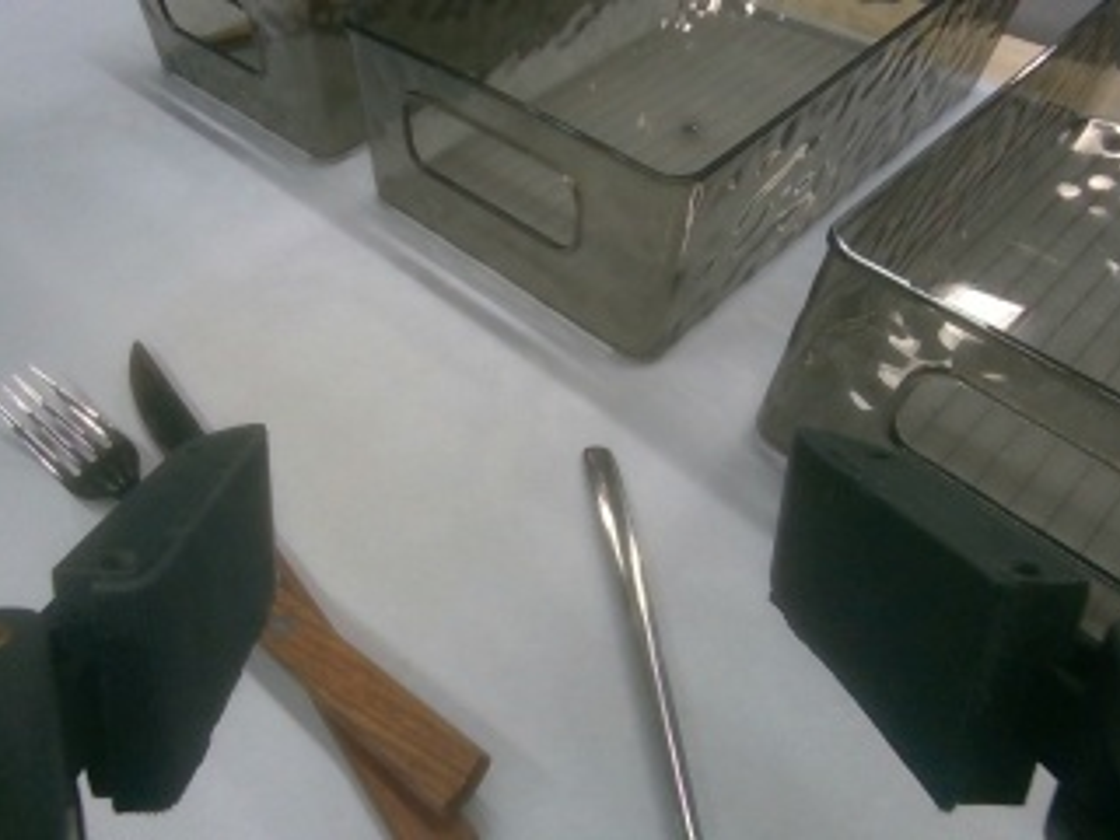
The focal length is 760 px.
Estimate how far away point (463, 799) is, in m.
0.169
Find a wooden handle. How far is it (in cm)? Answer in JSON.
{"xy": [425, 754], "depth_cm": 17.0}
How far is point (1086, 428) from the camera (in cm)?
15.9
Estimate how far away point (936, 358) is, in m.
0.177
